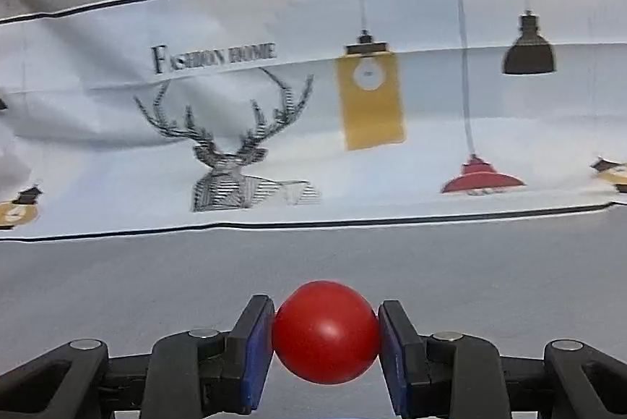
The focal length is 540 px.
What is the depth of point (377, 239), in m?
0.45
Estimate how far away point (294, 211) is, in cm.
49.1
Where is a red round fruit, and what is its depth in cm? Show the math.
Pixel: (326, 331)
Opposite edges: (282, 304), (370, 363)
Apparent span = √((370 − 282)² + (363 − 304)²) = 106 px
Physical span ≈ 2.7 cm
Distance = focal length × physical span / apparent span = 540 × 2.7 / 106 = 13.8 cm
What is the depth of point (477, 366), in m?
0.09
